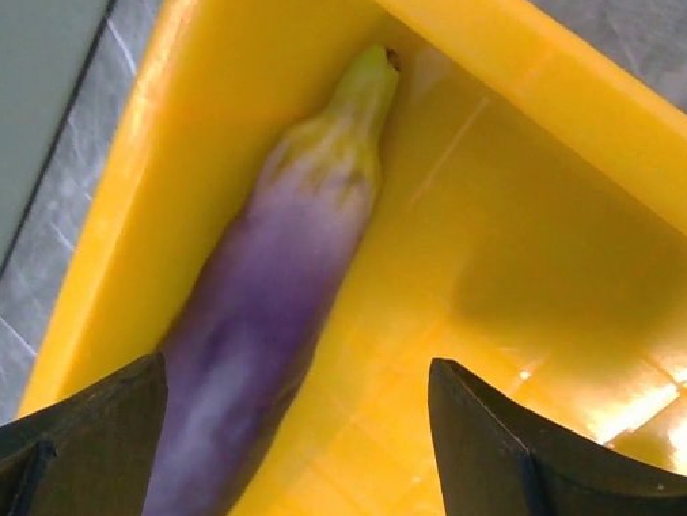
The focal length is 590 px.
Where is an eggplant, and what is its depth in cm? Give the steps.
Position in the image: (236, 346)
Edges: (197, 280), (317, 340)
Apparent size = sqrt((317 - 197)^2 + (340 - 280)^2) = 134 px
Real size ≈ 3.7 cm
Distance from the camera = focal length * real size / apparent size = 590 * 3.7 / 134 = 16.3 cm
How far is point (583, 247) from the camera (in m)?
0.144
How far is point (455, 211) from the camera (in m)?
0.155
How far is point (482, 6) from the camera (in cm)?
8.2
